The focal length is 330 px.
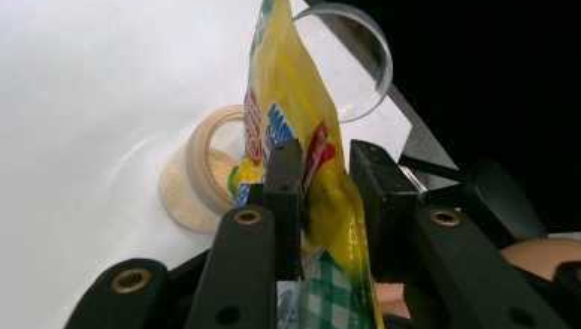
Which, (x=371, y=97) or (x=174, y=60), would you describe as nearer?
(x=371, y=97)

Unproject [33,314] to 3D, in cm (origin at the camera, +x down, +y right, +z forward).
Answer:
(9.6, -16.5, 20.8)

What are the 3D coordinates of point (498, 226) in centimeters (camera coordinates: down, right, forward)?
(7.4, 24.8, 38.3)

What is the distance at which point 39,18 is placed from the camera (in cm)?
25.6

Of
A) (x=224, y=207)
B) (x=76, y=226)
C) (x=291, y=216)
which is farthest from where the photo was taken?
(x=76, y=226)

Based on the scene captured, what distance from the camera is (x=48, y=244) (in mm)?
222

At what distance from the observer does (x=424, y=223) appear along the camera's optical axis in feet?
0.236

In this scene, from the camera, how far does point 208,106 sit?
1.039 ft

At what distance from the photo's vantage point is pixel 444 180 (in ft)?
5.155

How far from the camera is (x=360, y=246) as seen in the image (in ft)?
0.257

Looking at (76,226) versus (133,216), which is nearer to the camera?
(76,226)

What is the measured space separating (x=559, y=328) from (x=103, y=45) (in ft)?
1.083

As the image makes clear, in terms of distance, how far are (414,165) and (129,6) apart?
4.520 ft

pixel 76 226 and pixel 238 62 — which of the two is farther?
pixel 238 62

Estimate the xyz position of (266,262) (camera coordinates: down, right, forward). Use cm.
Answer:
(1.8, -0.4, 6.1)

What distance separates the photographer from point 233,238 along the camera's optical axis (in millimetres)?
67

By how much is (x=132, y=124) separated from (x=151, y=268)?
0.794 feet

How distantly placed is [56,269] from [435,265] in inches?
9.84

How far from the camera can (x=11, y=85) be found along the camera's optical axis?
0.768 feet

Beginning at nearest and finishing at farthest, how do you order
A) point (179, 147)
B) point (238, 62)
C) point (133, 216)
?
point (133, 216) < point (179, 147) < point (238, 62)

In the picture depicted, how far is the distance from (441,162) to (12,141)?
1.603 meters

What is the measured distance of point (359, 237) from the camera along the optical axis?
0.079 m
